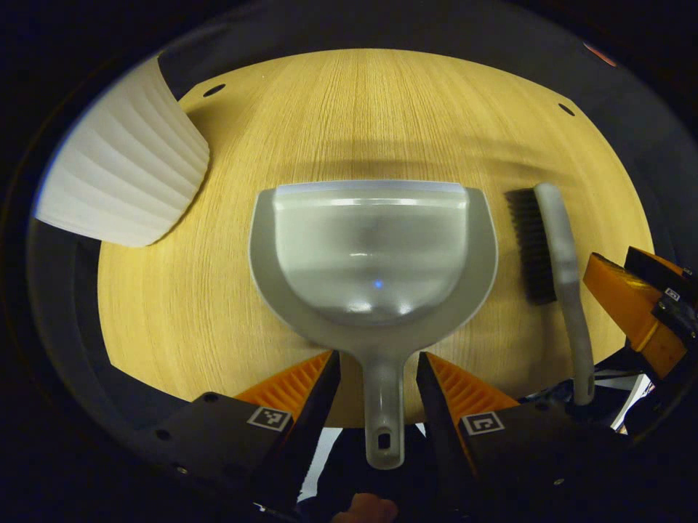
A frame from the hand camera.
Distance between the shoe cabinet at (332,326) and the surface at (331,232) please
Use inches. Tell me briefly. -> The camera can't see the shoe cabinet from here.
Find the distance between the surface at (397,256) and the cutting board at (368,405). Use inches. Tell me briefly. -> I don't see a cutting board.
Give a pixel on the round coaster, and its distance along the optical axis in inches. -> I'd need a view that shows the round coaster, and this one doesn't.
Distance of the dustpan at (372,254) relative to the surface at (302,429) (inches)? Tell me briefly. -> Estimated: 4.8 inches.
How far does the surface at (416,294) lie from the point of view of this shot (inches)? Tell me briefly. -> Looks like 5.7 inches.
